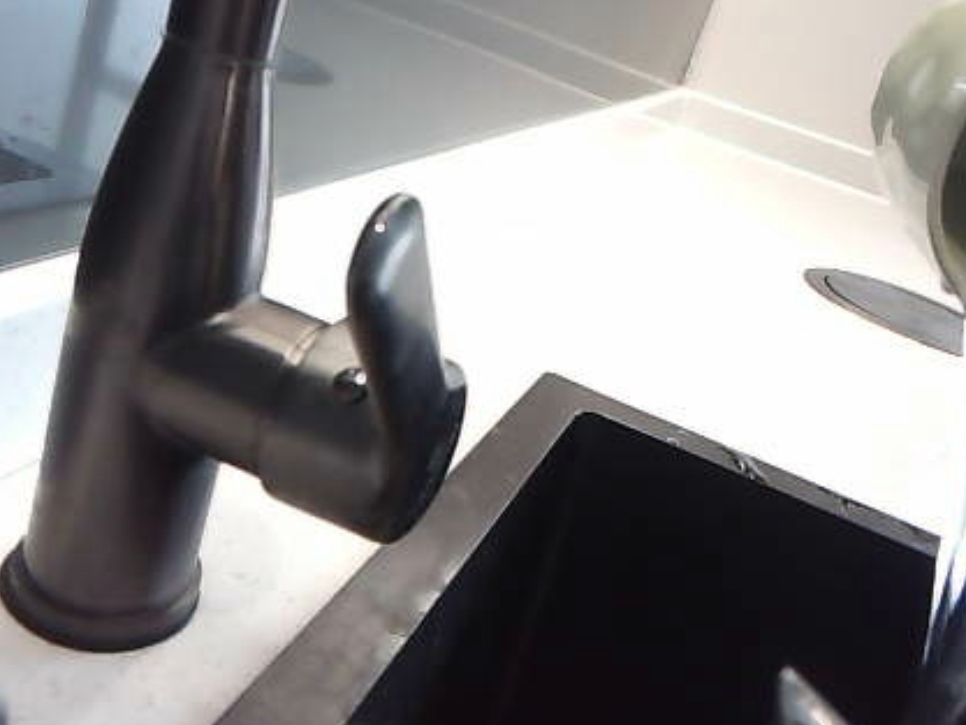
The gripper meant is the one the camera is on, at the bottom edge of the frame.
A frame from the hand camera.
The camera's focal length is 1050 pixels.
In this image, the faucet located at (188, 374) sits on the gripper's left.
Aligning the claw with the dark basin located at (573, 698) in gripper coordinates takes 48 mm to the right and 318 mm down.
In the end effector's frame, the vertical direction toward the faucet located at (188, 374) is down.
